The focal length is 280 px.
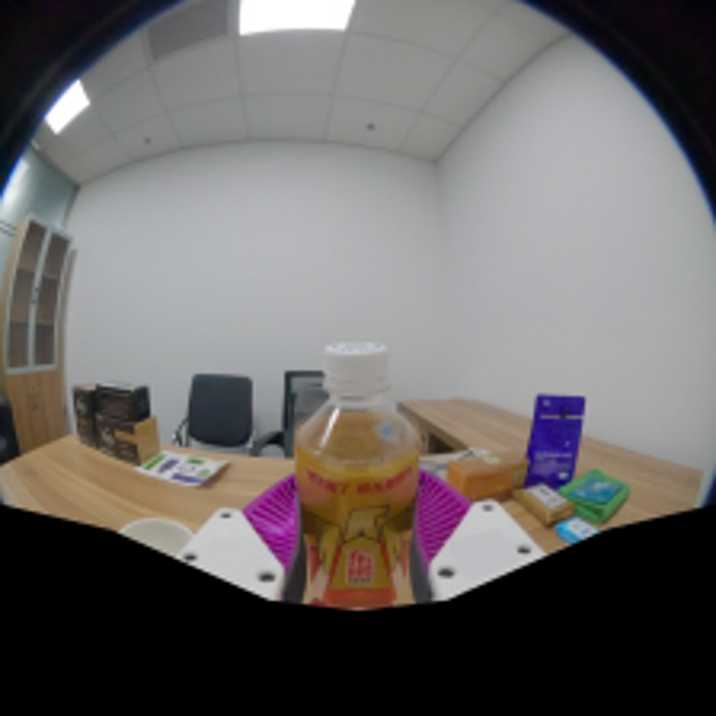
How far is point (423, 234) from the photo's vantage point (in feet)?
5.86

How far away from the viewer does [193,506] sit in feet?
1.13

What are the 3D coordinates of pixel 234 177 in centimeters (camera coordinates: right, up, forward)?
(-85.9, 123.1, 147.9)

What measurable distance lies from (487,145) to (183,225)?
1.98 m

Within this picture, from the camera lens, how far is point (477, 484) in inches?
15.50

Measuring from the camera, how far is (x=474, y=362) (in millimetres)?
1505

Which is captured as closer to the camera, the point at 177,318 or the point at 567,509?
the point at 567,509

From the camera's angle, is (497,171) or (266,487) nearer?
(266,487)

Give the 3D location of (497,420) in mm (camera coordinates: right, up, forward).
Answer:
(570, -265, 1041)

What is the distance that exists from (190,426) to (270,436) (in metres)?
0.54

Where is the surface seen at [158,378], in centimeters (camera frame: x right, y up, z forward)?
(-127.6, -14.1, 142.3)

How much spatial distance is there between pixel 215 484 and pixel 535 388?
1196 millimetres

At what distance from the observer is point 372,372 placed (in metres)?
0.11

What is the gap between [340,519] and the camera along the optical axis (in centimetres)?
9.9

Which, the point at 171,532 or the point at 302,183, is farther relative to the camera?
the point at 302,183

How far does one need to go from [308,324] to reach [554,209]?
1.45 meters

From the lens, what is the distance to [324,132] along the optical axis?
1.50 metres

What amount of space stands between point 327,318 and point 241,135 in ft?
5.15

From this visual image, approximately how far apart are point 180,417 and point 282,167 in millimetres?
1790

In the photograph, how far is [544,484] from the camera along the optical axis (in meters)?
0.42

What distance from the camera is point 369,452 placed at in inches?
3.91

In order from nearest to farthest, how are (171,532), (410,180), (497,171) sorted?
(171,532) → (497,171) → (410,180)

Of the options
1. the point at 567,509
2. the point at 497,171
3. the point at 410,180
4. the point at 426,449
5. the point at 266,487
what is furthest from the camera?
the point at 410,180
